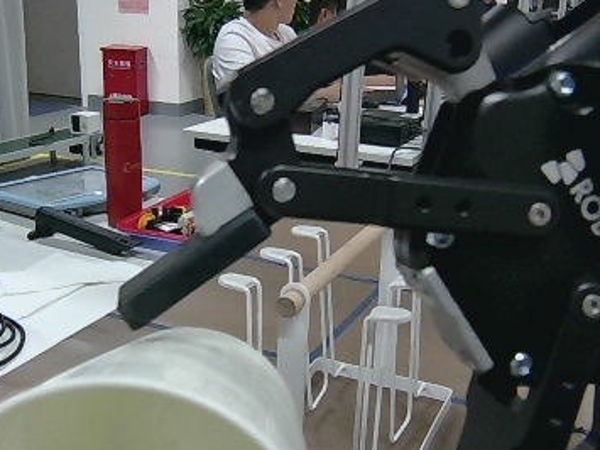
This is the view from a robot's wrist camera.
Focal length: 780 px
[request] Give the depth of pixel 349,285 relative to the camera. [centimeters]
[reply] The camera is 96.3 cm from pixel 349,285.
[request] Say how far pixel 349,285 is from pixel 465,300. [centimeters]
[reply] roughly 78.1 cm
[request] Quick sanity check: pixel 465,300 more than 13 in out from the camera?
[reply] Nope.
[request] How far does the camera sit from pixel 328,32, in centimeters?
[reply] I'd estimate 17.2 cm.
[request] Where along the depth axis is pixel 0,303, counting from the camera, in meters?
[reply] I'd say 1.039 m.
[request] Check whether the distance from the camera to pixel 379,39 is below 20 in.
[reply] Yep.
